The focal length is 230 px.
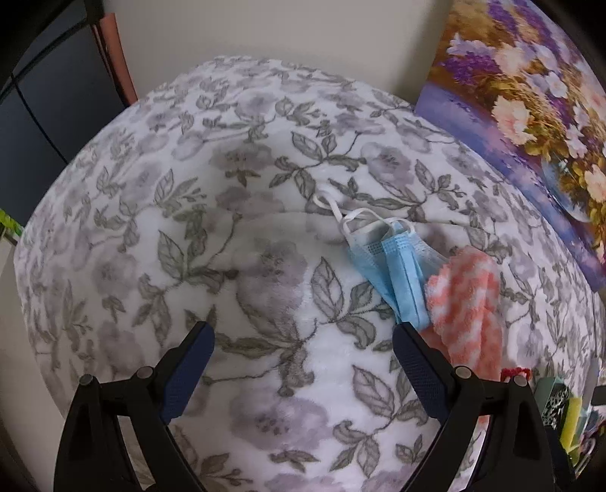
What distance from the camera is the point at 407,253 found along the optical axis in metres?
0.162

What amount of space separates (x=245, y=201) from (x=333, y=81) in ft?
0.991

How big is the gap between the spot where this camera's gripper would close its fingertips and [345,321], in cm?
6.1

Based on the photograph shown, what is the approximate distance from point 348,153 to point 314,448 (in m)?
0.297

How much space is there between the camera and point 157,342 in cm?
16.3

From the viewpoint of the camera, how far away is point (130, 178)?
0.757 ft

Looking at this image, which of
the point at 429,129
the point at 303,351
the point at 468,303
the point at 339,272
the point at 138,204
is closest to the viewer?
the point at 468,303

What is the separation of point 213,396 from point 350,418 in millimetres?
109

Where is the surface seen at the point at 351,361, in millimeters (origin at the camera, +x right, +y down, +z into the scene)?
(38, 79, 166)

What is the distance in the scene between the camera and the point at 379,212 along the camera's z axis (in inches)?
8.56

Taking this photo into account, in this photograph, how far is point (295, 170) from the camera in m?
0.233

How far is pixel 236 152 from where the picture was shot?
24.4 centimetres

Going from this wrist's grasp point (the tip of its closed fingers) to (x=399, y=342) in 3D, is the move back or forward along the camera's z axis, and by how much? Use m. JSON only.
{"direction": "back", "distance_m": 0.025}

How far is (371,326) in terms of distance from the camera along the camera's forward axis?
6.97 inches

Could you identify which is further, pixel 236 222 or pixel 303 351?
pixel 236 222

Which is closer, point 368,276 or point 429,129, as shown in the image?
point 368,276

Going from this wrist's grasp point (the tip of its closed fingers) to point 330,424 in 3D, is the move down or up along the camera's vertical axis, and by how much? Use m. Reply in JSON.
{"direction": "down", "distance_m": 0.093}

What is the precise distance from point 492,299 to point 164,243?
0.301 meters

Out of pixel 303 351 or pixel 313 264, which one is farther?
pixel 313 264

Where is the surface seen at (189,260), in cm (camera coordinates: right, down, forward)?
(-10.1, 0.0, 19.2)

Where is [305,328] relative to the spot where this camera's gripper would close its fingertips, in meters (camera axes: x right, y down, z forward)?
(0.003, 0.018, 0.045)

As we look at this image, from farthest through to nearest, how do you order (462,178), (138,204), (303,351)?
(462,178) → (138,204) → (303,351)

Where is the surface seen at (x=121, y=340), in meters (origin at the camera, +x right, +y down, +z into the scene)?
(-0.170, 0.076, 0.160)

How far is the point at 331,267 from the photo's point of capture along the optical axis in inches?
7.66

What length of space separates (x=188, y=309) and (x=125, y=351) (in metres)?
0.082

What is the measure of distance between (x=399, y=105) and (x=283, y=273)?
0.347 meters

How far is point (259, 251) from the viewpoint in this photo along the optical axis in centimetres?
19.7
